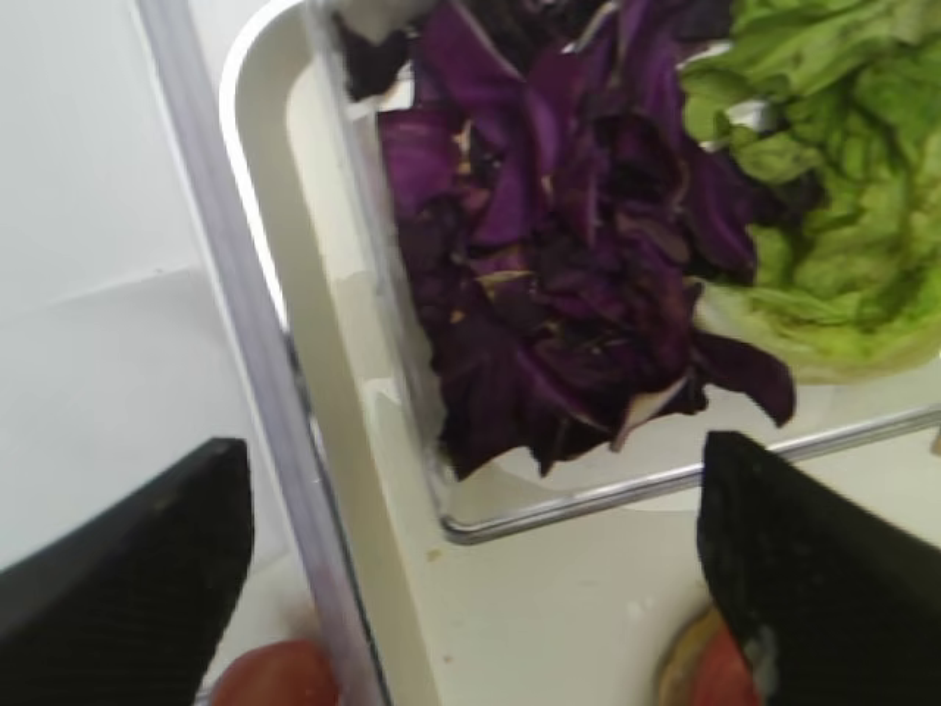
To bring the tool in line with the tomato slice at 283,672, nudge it left.
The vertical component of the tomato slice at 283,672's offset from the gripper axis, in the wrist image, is 0.091 m down.
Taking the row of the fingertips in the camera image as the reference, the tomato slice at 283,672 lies below it.
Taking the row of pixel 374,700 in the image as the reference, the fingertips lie above it.
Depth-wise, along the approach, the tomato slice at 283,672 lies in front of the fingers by 0.046 m.
